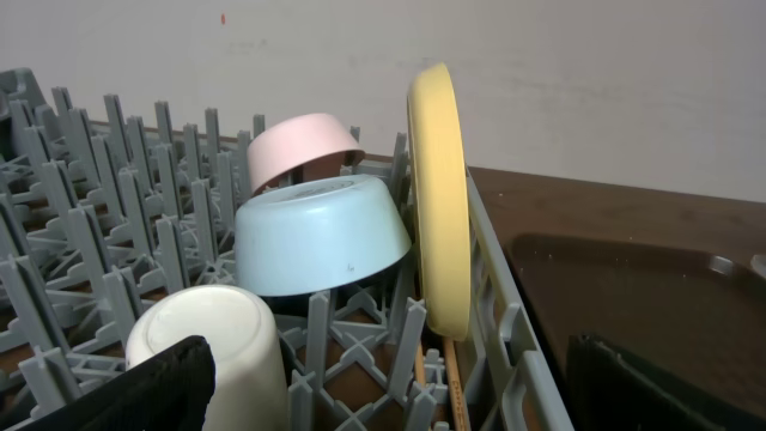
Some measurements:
To line the gripper up with the brown tray at (672, 301), it needs to move 11.5 in to the right.
The lateral offset of the yellow plate at (437, 162) from the gripper fingertips is 1.0 in to the right.
The axial distance from the jaws to the brown tray at (672, 301) is 9.7 in.
